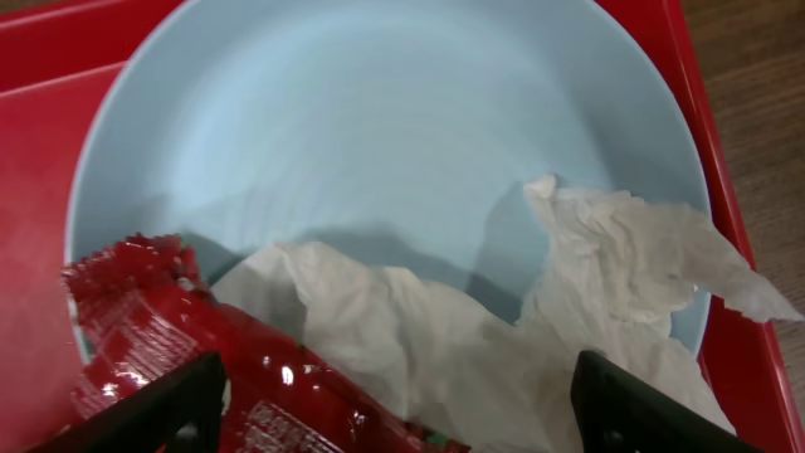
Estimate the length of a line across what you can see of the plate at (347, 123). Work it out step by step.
Physical size ≈ 18.0 cm
Opposite edges: (81, 161), (698, 161)
Size in pixels = 698 - 81 = 617 px
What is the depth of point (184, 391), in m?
0.077
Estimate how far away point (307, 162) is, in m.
0.135
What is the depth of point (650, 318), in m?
0.113
